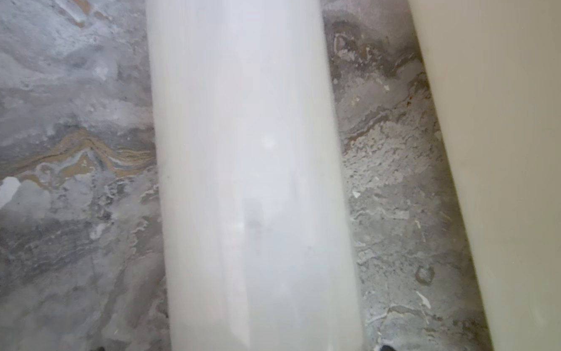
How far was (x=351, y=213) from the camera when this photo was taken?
0.528 feet

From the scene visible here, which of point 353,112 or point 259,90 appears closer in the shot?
point 259,90

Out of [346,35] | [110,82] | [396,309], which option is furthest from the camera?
[346,35]

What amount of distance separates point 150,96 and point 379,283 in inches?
5.88

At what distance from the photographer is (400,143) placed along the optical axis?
0.603 ft

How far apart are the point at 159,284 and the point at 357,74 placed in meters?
0.154

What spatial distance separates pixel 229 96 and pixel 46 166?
84 mm

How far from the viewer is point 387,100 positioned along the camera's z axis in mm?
187

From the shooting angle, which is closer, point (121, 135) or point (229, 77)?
point (229, 77)

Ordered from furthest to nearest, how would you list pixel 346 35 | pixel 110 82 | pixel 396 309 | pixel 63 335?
pixel 346 35, pixel 396 309, pixel 110 82, pixel 63 335

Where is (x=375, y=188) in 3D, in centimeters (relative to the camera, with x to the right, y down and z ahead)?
(5.2, 0.8, 17.0)

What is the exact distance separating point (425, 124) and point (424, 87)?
23 millimetres

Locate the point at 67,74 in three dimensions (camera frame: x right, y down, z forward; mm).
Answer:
(-95, -42, 116)

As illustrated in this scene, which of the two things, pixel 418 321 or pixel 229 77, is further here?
pixel 418 321

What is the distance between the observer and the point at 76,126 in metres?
0.114

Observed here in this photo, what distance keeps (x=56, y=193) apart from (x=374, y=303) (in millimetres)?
163

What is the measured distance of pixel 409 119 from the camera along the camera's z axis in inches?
7.49

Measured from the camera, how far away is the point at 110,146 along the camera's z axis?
0.118 m

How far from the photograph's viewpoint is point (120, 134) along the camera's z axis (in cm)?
12.1

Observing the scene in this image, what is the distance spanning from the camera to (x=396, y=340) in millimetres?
158

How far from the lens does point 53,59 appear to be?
11.5 cm

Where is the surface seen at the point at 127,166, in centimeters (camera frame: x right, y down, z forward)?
(-6.9, -0.4, 11.9)

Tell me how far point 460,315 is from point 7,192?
240 mm
